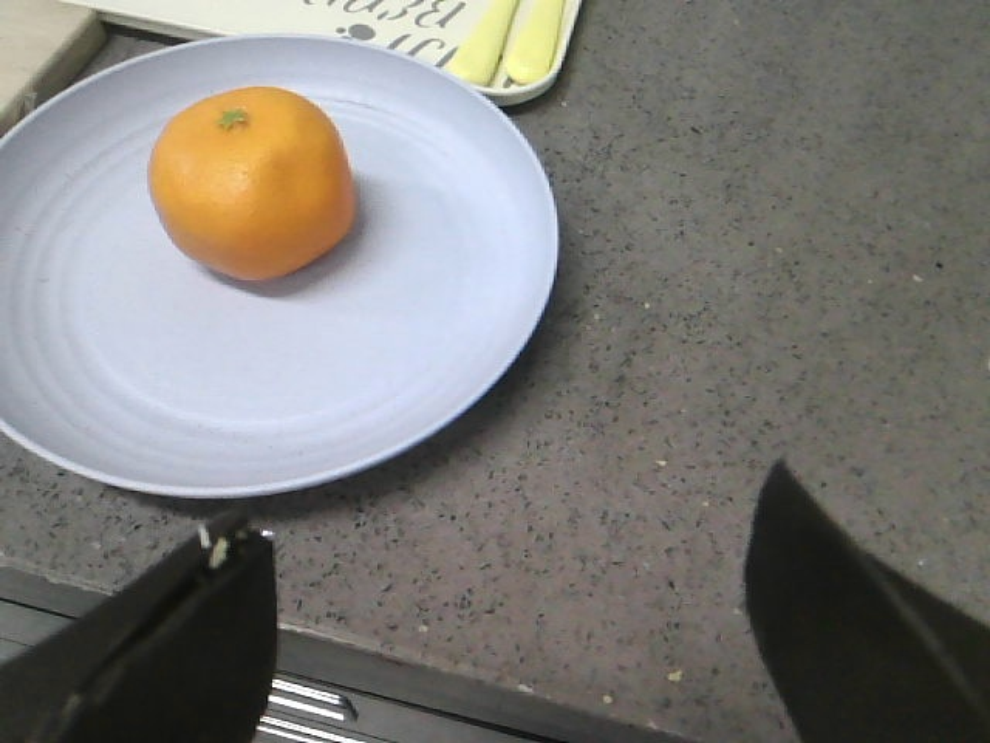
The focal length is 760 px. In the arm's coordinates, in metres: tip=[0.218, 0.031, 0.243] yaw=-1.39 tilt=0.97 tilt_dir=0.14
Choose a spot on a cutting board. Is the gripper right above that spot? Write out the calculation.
Cutting board: pixel (50, 37)
Where the gripper would land: (489, 725)
Offset right in the image ~ -0.204 m
Offset up in the image ~ 0.290 m
Image right, in the arm's axes = (cos(yaw), sin(yaw)) = (cos(-1.39), sin(-1.39)) = (0.180, -0.984)
Image up, in the arm's axes = (-sin(yaw), cos(yaw)) = (0.984, 0.180)
Move = offset right * image right + offset up * image up = -0.204 * (0.180, -0.984) + 0.290 * (0.984, 0.180) = (0.249, 0.253) m
New position = tip + move = (0.218, 0.031) + (0.249, 0.253) = (0.467, 0.284) m
Distance to move = sqrt(0.249**2 + 0.253**2) = 0.355 m
Lined up (within 0.02 m)? 0.355 >= 0.02, so no
